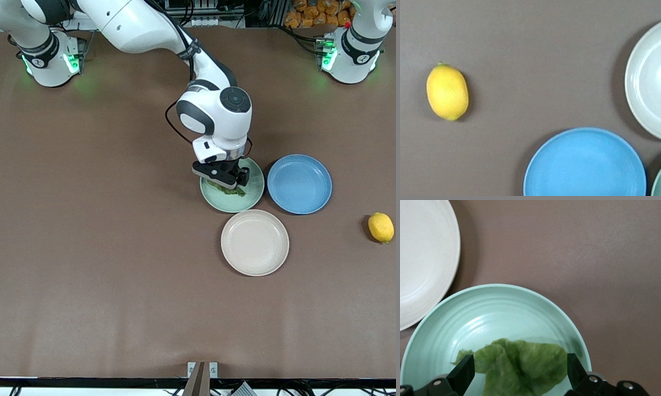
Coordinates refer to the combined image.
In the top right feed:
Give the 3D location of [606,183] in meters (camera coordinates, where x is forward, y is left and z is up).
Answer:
(0.617, -0.124, -0.142)

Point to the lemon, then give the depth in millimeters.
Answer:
(447, 93), 539 millimeters

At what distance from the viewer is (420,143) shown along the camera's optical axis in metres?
0.596

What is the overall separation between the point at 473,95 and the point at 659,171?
1.094 feet

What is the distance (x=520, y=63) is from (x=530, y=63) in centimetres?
1.5

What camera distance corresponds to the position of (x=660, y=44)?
62.0 cm

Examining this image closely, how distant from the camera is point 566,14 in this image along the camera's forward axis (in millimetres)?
618

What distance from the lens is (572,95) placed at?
62.0 cm

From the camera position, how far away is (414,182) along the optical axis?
595mm

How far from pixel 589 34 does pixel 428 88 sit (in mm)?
271

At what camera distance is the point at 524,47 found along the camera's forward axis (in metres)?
0.612

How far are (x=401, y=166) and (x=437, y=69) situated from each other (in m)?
0.179

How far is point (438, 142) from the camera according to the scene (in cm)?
59.9

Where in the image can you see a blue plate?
(584, 187)

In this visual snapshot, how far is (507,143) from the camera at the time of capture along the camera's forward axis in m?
0.610

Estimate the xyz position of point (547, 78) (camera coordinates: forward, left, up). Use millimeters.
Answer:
(616, -26, 31)
